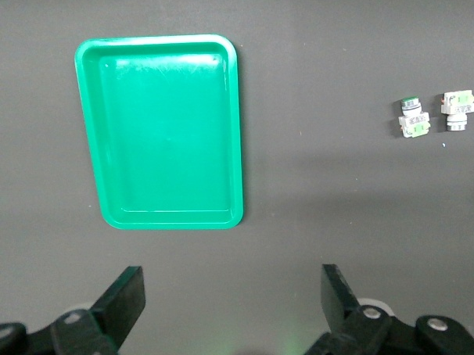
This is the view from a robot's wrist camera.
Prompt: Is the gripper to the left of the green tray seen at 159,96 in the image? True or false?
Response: false

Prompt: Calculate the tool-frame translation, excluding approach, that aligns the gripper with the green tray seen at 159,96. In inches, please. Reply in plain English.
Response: Go 6.0 inches left and 6.2 inches up.

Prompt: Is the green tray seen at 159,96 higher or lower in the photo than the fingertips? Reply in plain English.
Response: In the photo, the green tray seen at 159,96 appears higher than the fingertips.

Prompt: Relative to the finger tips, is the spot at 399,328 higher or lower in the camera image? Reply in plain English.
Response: In the camera image, the spot at 399,328 appears lower than the finger tips.

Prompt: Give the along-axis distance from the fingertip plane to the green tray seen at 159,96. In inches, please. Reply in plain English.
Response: Something like 14.7 inches.

